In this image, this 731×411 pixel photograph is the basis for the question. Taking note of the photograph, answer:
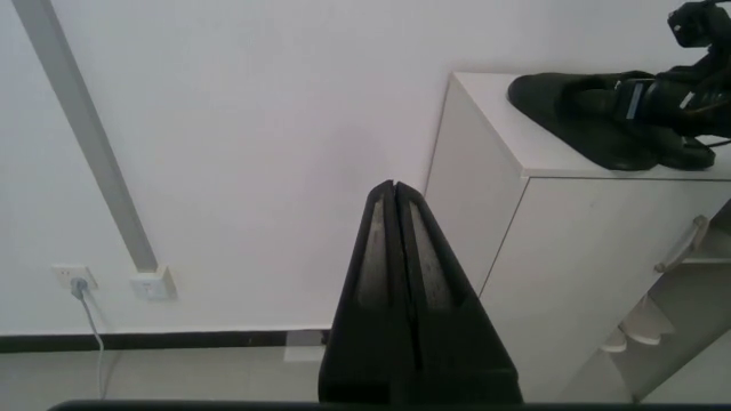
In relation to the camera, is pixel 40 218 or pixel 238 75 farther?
pixel 40 218

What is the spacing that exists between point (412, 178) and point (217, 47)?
341 millimetres

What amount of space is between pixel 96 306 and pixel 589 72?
3.237 feet

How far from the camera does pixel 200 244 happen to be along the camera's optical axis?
0.679 metres

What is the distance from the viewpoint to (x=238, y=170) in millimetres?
587

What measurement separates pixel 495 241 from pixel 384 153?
261 millimetres

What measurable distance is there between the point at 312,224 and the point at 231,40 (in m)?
0.319

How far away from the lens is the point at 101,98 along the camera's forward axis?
503 mm

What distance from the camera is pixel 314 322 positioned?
0.859 m

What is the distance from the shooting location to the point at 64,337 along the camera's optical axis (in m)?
0.820

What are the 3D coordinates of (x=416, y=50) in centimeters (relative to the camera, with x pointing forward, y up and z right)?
(49.7, 21.1, 6.9)

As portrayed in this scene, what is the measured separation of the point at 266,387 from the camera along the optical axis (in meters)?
0.830

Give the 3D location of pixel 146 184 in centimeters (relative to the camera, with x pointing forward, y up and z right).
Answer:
(58.9, 4.0, -34.3)

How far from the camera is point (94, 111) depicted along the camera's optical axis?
1.675 feet

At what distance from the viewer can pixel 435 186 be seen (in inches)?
22.84

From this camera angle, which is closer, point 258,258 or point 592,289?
point 592,289

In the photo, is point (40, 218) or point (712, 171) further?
point (40, 218)
